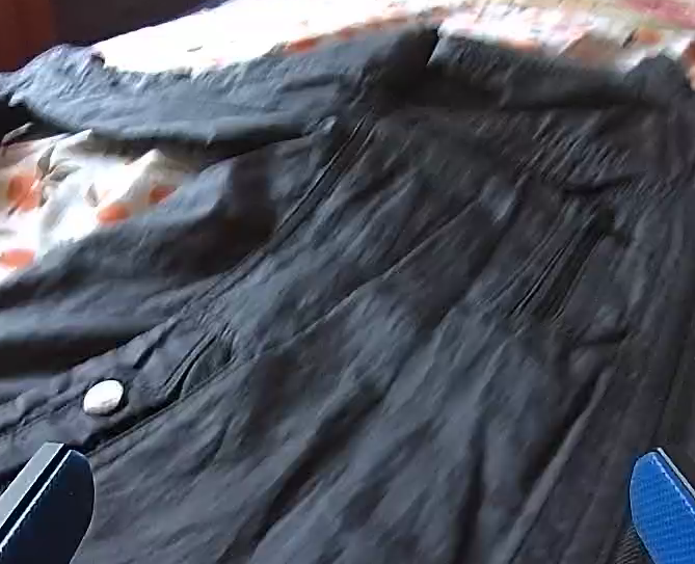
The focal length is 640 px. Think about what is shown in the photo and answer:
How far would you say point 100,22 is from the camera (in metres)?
1.19

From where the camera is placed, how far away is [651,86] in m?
0.34

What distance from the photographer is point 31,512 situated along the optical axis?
81 millimetres

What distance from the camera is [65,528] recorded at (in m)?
0.09

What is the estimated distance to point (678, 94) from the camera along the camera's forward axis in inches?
13.45
